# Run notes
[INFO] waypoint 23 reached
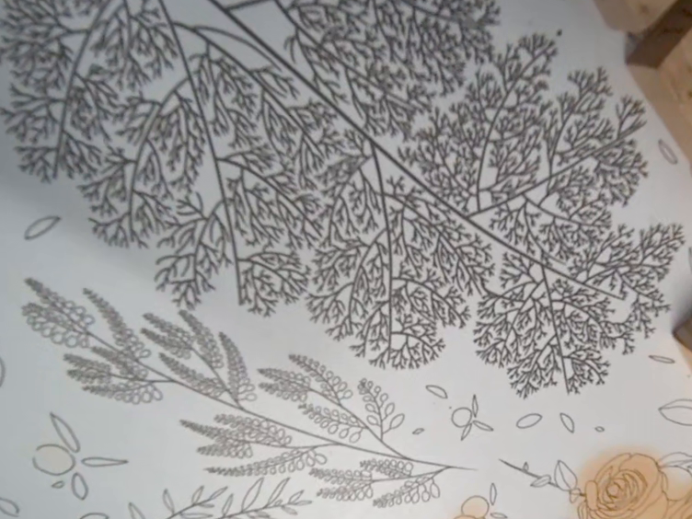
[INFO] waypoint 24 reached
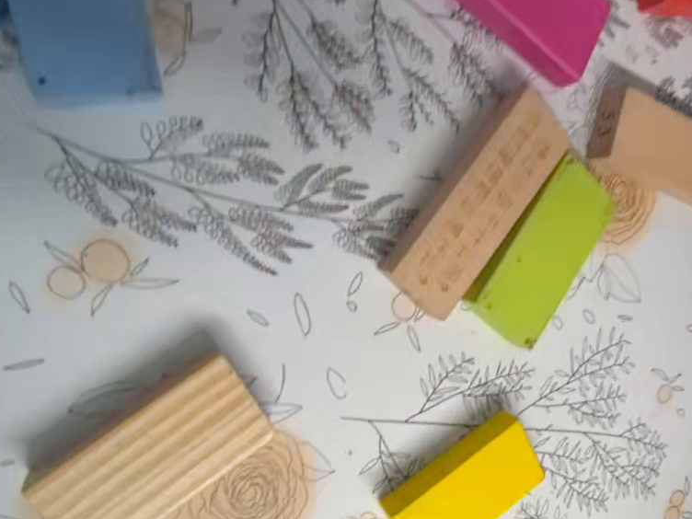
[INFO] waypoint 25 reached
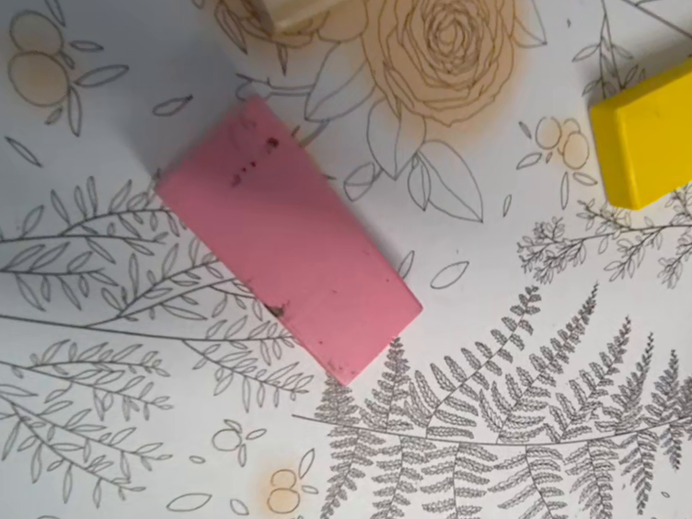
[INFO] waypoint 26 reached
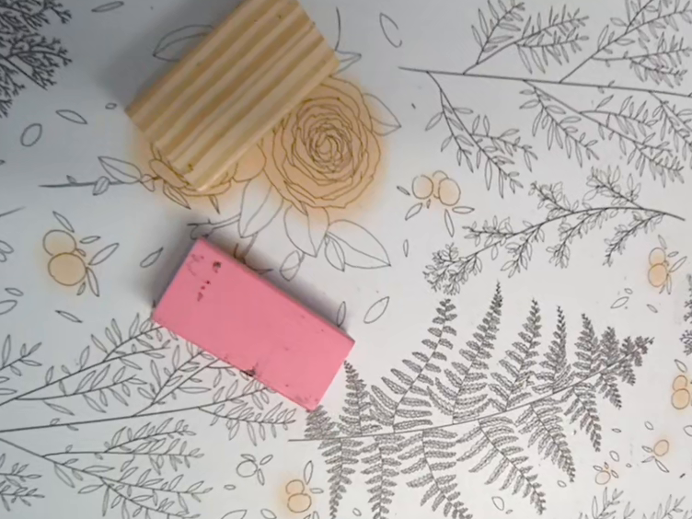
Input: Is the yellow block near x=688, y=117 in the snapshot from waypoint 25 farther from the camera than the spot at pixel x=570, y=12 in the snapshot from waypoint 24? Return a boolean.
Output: False
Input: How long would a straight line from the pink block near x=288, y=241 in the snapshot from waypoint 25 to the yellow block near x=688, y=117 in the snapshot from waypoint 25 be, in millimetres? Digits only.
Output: 115
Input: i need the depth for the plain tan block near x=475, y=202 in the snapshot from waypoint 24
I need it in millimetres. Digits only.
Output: 203
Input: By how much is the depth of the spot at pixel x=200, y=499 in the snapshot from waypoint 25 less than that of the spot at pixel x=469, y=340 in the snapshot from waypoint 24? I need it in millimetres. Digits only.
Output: 52
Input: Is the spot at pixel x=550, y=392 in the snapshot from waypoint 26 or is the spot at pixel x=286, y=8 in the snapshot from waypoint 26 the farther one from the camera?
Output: spot at pixel x=550, y=392 in the snapshot from waypoint 26
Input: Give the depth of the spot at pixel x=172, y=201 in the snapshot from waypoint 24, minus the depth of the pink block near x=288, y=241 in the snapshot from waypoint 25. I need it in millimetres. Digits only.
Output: 44
